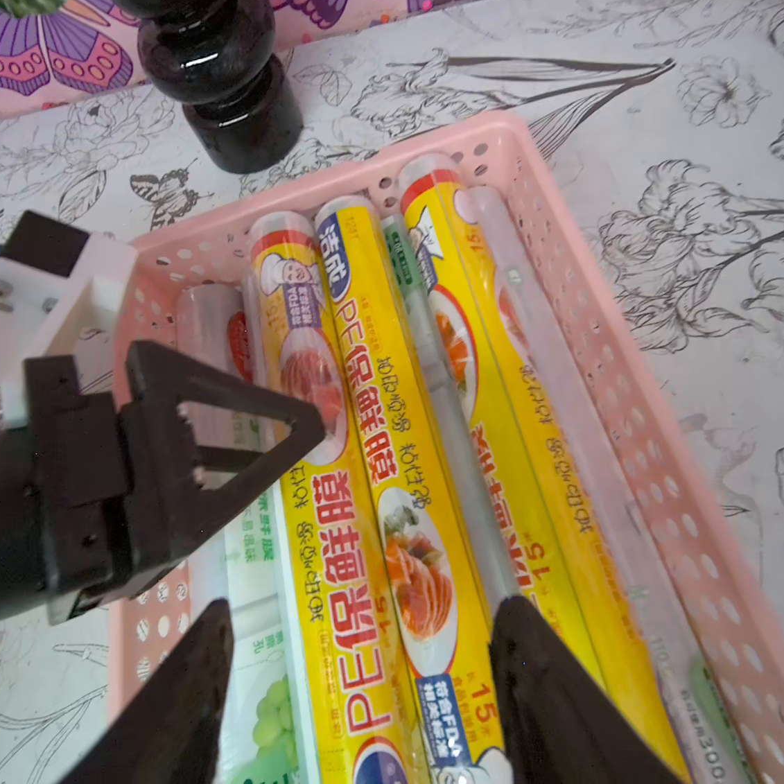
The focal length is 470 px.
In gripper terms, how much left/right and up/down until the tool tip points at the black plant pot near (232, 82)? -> left: 99 mm; up: 105 mm
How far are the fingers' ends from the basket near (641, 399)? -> ~161 mm
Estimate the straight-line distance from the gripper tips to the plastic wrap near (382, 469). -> ~118 mm
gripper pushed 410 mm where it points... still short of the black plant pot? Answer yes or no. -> no
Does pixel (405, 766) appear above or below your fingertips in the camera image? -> below
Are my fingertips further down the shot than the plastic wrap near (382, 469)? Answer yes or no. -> yes
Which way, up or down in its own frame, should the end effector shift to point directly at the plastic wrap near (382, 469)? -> down
